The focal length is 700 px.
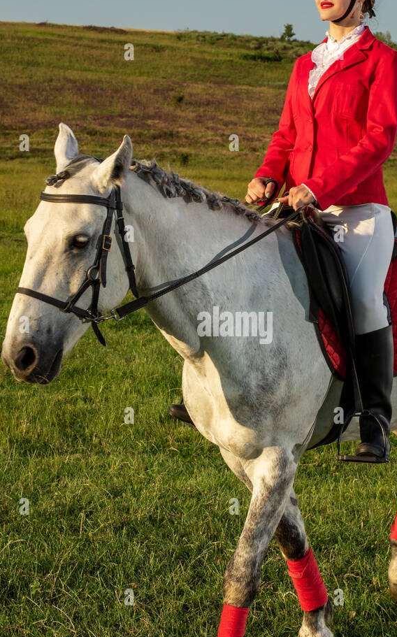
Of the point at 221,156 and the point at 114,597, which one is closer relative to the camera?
the point at 114,597

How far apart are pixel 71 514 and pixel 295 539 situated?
2.36 meters

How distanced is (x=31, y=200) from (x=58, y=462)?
1626 centimetres

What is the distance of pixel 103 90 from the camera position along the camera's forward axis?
52.5 meters

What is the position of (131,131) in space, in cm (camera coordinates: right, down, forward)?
(-374, -1043, 3994)

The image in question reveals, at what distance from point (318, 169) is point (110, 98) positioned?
4882 centimetres

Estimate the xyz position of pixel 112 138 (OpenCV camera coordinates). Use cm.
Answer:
(-433, -904, 3613)

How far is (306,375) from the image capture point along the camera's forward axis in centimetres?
361

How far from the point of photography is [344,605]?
4556 millimetres

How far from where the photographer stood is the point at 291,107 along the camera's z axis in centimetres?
439

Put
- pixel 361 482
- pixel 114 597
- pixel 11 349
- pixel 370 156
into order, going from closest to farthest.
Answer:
pixel 11 349
pixel 370 156
pixel 114 597
pixel 361 482

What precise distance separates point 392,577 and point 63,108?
44.6 meters

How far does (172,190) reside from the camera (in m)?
3.32

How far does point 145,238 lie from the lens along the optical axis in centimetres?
327

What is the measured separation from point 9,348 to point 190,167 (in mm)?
29639

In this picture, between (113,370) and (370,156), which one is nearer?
(370,156)

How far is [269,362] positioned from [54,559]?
2573 mm

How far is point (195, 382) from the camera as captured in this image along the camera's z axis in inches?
146

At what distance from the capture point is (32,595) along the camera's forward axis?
15.2 feet

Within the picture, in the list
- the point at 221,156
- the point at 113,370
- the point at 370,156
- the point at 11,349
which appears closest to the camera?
the point at 11,349

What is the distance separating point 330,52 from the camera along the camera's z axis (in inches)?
162

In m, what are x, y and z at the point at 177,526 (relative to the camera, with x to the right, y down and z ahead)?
(-0.16, 1.65, 5.47)

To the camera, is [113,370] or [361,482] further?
[113,370]
